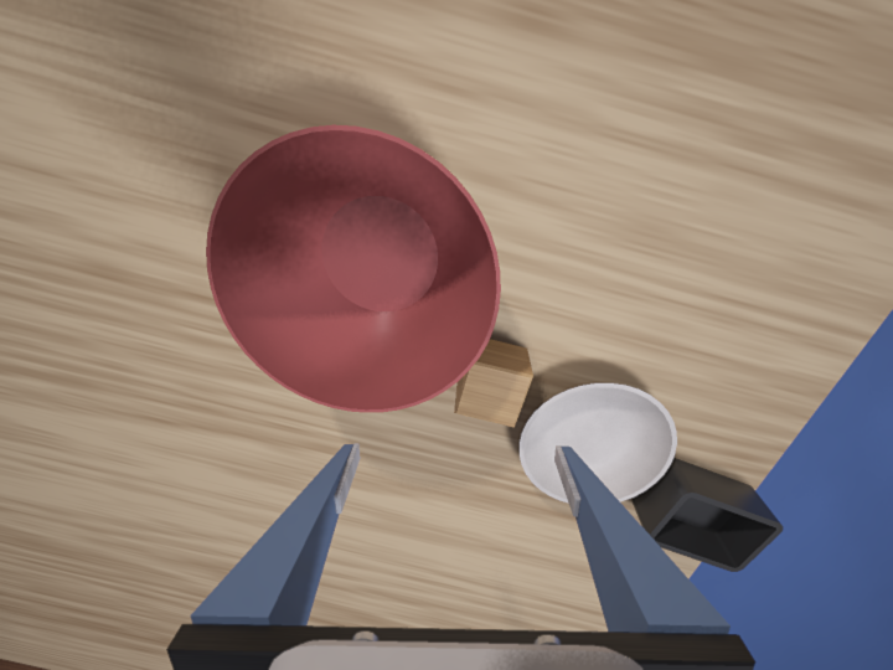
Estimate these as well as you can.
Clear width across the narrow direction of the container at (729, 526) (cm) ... 4 centimeters
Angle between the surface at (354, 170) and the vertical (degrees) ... 39°
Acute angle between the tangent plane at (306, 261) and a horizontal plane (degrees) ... 46°
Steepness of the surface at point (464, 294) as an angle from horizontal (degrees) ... 55°
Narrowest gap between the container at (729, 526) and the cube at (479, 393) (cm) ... 12 centimeters
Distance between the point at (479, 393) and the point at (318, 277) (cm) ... 12 centimeters
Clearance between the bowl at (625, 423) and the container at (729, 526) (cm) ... 1 centimeter
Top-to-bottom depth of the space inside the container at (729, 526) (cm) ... 3 centimeters
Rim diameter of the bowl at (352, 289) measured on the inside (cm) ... 14 centimeters
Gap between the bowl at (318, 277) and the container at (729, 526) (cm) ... 18 centimeters
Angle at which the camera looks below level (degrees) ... 65°
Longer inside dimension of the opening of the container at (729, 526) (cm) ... 7 centimeters
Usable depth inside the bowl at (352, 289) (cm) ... 6 centimeters
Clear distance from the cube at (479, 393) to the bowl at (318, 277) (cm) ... 1 centimeter
